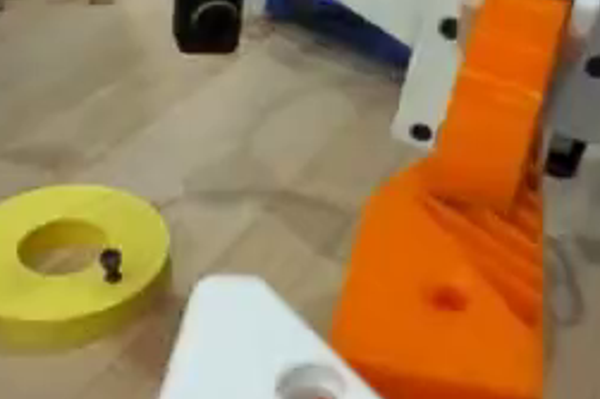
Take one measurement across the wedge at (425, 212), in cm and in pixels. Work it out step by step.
Real span ≈ 3.8 cm
Edges: (364, 208), (540, 221)
Apparent span = sqrt((540 - 364)^2 + (221 - 208)^2) = 176 px
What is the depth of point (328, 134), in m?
0.50
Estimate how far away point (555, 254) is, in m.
0.44
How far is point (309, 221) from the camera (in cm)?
43.7
